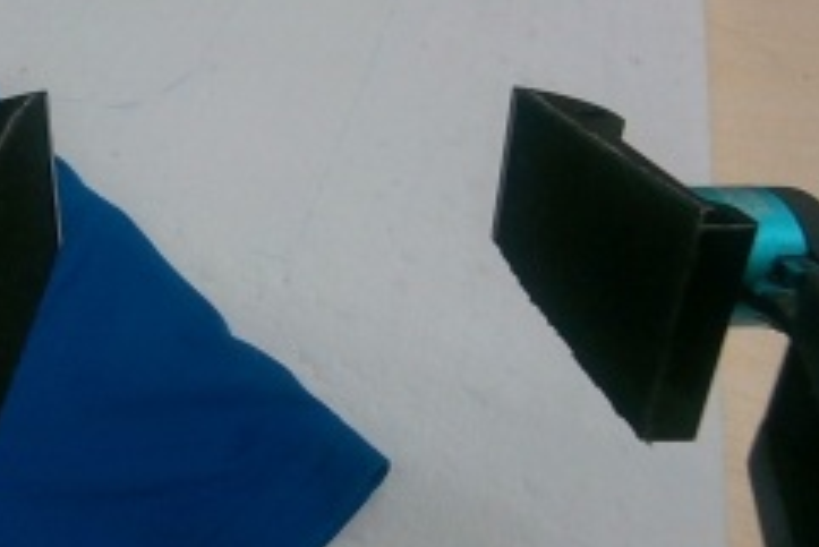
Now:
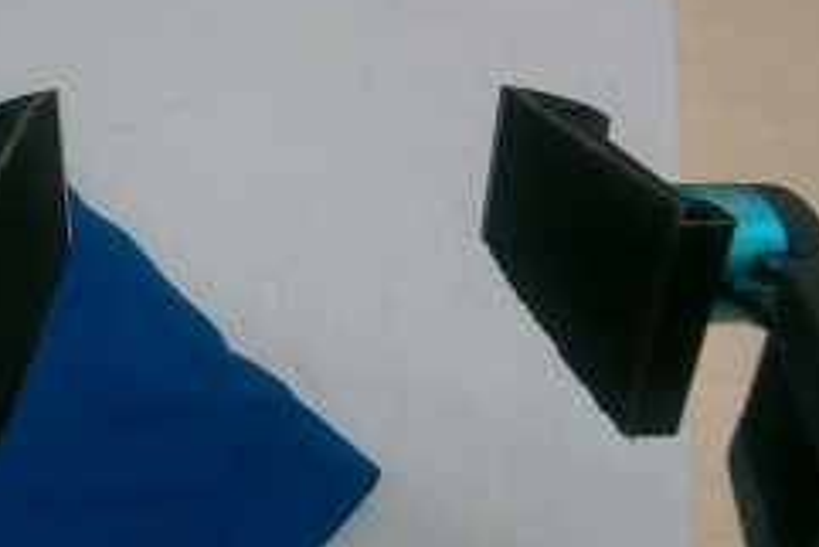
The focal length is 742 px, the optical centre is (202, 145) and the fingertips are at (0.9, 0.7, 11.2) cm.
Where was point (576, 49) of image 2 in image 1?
[598, 22]
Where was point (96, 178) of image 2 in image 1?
[95, 157]
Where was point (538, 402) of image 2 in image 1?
[559, 391]
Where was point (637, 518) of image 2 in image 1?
[664, 514]
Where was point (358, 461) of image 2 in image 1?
[367, 453]
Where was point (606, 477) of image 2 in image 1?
[632, 471]
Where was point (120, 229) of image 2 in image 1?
[119, 209]
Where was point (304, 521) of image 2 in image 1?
[308, 516]
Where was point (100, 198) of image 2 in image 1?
[98, 178]
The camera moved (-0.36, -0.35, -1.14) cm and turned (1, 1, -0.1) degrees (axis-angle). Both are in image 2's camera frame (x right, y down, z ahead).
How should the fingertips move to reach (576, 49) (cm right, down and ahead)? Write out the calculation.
In image 1: (598, 22)
Lens distortion: small
Without the rotation = (598, 22) rotated by (-1, -1, 0.1) degrees = (581, 37)
Disparity in y = 37 − 49 = -12 px
Pixels from centre = 37 − 145 = -108 px
Depth = (focal length × move down − pixels from centre × move ahead) / disparity = (742 × (-0.35) − (-108) × (-1.14)) / (-12) = (-259.7 − 123.12) / (-12) = -382.82 / (-12) = 31.9 cm
Right of the camera = (x − centre x) × depth / focal length = (576 − 202) × 31.9 / 742 = 16.1 cm
Down from the camera = (y − centre y) × depth / focal length = (49 − 145) × 31.9 / 742 = -4.1 cm
Offset = (right, down, depth) − fingertips = (16.1, -4.1, 31.9) − (0.9, 0.7, 11.2) = (15.2, -4.8, 20.7) cm
Between the fingers? no
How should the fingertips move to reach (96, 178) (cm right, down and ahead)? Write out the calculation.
In image 1: (95, 157)
Lens distortion: small
Without the rotation = (95, 157) rotated by (-1, -1, 0.1) degrees = (82, 170)
Disparity in x = 82 − 96 = -14 px
Pixels from centre = 82 − 202 = -120 px
Depth = (focal length × move right − pixels from centre × move ahead) / disparity = (742 × (-0.36) − (-120) × (-1.14)) / (-14) = (-267.12 − 136.8) / (-14) = -403.92 / (-14) = 28.9 cm
Right of the camera = (x − centre x) × depth / focal length = (96 − 202) × 28.9 / 742 = -4.1 cm
Down from the camera = (y − centre y) × depth / focal length = (178 − 145) × 28.9 / 742 = 1.3 cm
Offset = (right, down, depth) − fingertips = (-4.1, 1.3, 28.9) − (0.9, 0.7, 11.2) = (-5.0, 0.6, 17.7) cm
Between the fingers? no
